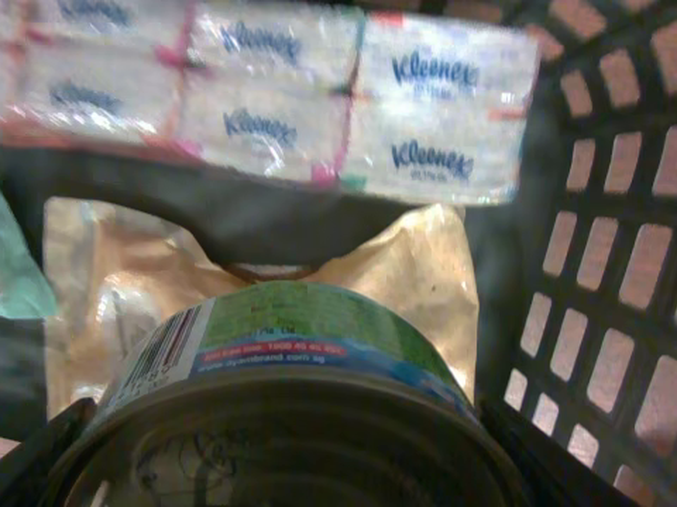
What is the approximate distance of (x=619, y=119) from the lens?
0.548ft

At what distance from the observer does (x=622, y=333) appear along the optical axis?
15.6 cm

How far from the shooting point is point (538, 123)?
19.4cm

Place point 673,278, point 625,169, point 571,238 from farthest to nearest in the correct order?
1. point 571,238
2. point 625,169
3. point 673,278

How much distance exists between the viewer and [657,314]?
0.144m

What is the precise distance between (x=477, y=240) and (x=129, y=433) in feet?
0.618

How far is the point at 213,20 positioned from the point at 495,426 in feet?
0.441

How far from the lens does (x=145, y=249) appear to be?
0.700 feet

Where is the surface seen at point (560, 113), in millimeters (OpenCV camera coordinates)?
(88, -56, 190)

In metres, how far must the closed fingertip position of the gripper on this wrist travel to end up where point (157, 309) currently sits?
0.132

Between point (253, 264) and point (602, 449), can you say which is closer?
point (602, 449)

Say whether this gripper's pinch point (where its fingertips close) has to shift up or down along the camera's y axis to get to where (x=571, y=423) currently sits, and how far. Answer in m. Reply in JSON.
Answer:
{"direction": "down", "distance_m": 0.026}

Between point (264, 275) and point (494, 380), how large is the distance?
11.8 cm

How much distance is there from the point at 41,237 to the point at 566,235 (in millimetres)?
239

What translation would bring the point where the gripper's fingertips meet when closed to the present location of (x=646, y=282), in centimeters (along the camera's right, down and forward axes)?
(10.4, -2.6, 5.5)

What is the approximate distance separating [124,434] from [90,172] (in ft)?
0.634

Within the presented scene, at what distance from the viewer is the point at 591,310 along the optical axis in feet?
0.559

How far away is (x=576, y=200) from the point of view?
0.185 meters

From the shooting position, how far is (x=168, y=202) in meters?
0.217

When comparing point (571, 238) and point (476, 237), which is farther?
point (476, 237)

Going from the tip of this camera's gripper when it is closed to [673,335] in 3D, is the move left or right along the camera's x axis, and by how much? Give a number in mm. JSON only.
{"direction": "right", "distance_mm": 104}

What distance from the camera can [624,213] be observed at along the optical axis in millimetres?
162

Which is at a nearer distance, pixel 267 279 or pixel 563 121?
pixel 563 121

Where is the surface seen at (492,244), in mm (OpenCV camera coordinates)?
(70, -4, 219)

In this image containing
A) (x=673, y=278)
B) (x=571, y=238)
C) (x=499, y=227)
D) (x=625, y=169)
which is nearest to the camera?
(x=673, y=278)

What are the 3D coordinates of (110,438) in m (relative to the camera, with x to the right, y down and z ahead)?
(-0.030, 0.025, 0.058)

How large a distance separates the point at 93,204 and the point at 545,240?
0.207 metres
